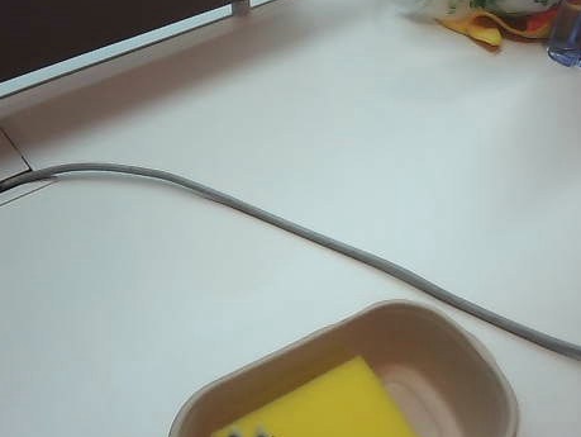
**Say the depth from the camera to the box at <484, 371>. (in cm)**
33.7 centimetres

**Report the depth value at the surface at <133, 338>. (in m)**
0.406 metres

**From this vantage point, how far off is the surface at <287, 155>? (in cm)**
54.5 centimetres

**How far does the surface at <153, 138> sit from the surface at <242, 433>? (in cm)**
32.8 centimetres

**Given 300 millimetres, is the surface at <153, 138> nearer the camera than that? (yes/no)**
no

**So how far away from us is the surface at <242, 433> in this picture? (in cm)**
32.3 centimetres

